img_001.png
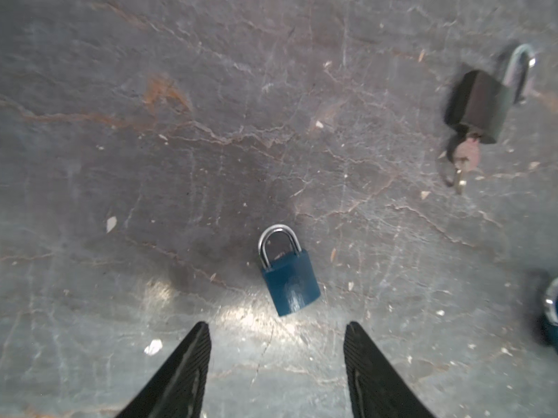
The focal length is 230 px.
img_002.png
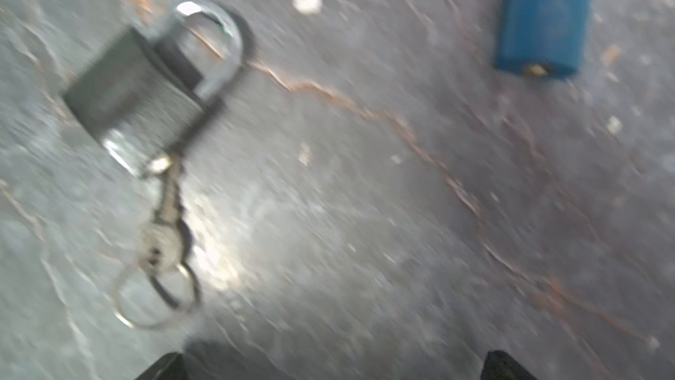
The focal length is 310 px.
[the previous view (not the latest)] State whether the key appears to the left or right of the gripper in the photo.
Right.
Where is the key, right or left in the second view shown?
Left.
